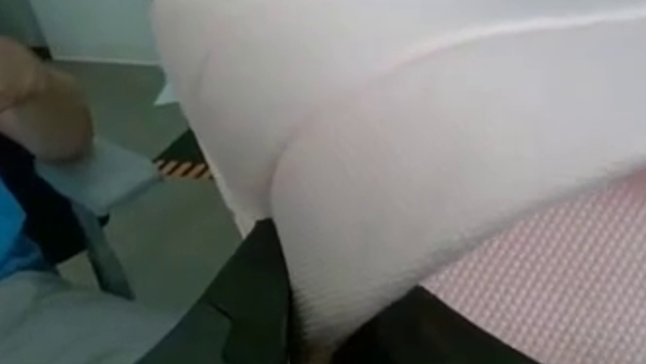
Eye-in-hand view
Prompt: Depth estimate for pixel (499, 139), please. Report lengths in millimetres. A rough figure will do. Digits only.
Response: 78

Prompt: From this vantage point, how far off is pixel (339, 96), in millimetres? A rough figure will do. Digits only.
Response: 93

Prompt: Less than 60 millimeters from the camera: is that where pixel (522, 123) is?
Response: no

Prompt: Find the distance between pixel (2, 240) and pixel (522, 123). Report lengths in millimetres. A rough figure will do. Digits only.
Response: 722

